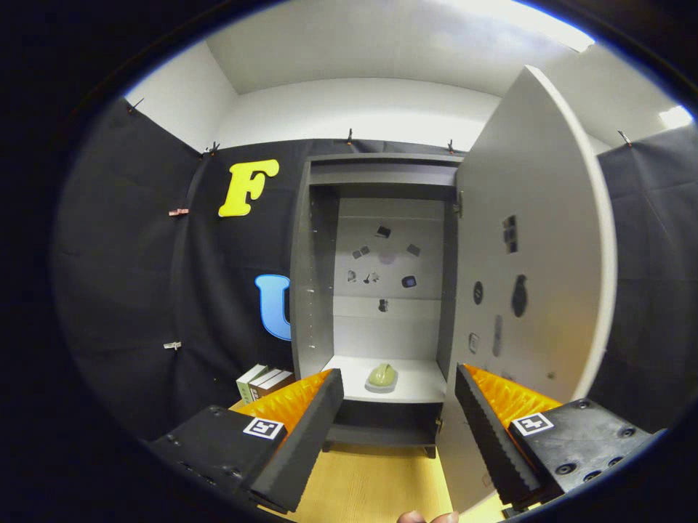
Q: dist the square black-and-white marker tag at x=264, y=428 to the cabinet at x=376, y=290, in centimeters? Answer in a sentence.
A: The distance from the square black-and-white marker tag at x=264, y=428 to the cabinet at x=376, y=290 is 68.7 centimeters.
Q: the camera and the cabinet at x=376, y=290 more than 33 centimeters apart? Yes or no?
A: yes
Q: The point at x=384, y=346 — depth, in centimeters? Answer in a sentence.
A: Relative to the camera, the point at x=384, y=346 sits at a depth of 72.0 centimeters.
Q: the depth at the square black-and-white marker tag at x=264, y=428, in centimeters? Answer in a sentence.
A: The camera is separated from the square black-and-white marker tag at x=264, y=428 by 7.0 centimeters.
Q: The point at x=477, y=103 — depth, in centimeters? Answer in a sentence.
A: Looking through the camera, the point at x=477, y=103 is about 93.6 centimeters away.
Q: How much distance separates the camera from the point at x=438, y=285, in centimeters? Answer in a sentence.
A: Seen from the camera, the point at x=438, y=285 lies at a depth of 70.9 centimeters.
